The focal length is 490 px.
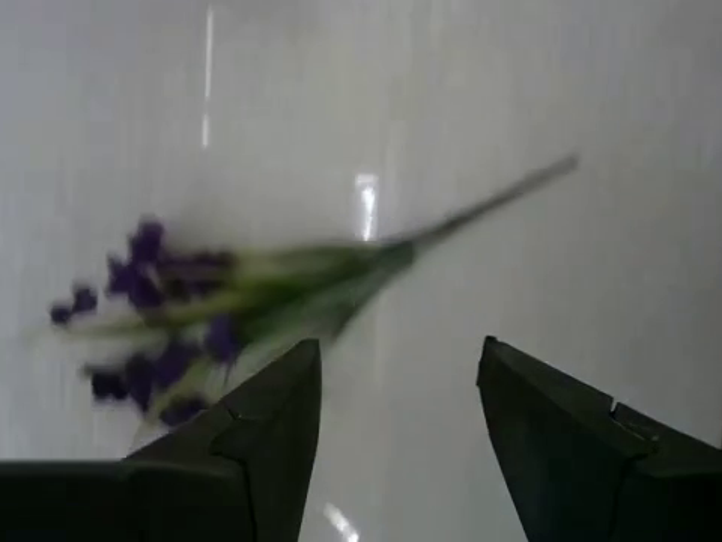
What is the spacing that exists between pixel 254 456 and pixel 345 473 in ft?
0.996

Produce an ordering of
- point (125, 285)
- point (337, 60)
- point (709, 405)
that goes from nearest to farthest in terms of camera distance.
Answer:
point (125, 285), point (337, 60), point (709, 405)

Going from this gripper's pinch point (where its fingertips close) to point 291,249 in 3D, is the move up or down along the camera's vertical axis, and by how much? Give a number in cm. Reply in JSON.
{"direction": "up", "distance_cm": 3.4}

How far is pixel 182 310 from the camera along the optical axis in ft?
0.983

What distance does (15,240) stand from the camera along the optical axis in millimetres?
293

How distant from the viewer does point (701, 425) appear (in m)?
0.381

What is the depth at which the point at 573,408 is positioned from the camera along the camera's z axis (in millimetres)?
72

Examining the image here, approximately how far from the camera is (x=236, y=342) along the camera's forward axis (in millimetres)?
296

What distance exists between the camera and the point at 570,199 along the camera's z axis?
34.5 cm

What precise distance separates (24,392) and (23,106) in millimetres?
175

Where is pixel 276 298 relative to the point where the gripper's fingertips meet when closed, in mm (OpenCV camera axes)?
(-64, -2, 201)

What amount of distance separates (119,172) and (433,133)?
201mm

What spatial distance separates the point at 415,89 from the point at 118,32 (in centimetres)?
18.6

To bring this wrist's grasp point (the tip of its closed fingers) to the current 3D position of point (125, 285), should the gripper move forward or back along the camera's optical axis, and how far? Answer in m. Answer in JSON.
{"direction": "forward", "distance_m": 0.172}

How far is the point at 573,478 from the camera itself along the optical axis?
68 mm

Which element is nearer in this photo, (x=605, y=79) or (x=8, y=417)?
(x=8, y=417)

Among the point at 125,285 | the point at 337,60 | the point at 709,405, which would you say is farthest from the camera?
the point at 709,405

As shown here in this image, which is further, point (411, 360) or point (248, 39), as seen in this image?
point (411, 360)

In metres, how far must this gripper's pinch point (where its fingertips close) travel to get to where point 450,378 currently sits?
0.247

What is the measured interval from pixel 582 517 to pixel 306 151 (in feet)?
0.915

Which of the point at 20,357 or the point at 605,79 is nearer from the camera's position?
the point at 20,357

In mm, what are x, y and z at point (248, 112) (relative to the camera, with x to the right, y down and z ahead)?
(-70, -100, 306)

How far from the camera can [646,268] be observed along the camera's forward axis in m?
0.359

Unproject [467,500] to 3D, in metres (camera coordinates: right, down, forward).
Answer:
(0.078, 0.169, 0.356)

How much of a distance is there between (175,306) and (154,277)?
0.021 meters

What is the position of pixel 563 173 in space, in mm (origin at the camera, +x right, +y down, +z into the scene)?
(142, -68, 342)

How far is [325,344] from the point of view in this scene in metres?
0.328
